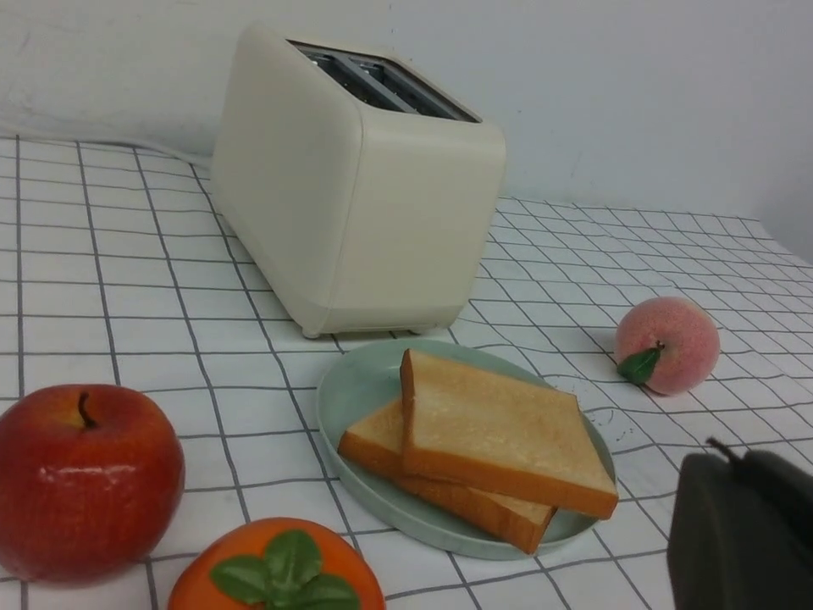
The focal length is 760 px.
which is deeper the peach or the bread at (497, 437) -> The peach.
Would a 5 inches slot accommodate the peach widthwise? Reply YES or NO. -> YES.
